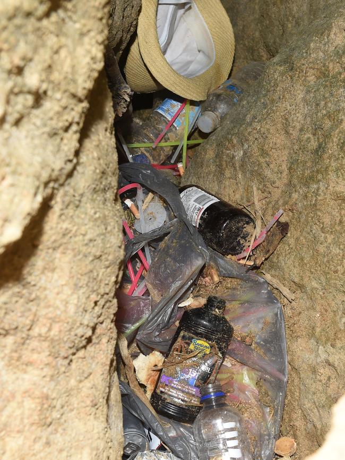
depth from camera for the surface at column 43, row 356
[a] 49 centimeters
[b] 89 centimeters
a
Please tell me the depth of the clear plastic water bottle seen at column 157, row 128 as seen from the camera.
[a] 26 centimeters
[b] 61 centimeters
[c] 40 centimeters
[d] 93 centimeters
d
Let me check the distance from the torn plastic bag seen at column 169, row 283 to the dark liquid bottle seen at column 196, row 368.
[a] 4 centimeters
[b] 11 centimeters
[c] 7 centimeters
b
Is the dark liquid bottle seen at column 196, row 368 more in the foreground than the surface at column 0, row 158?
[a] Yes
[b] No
b
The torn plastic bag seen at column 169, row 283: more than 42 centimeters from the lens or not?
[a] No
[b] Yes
b
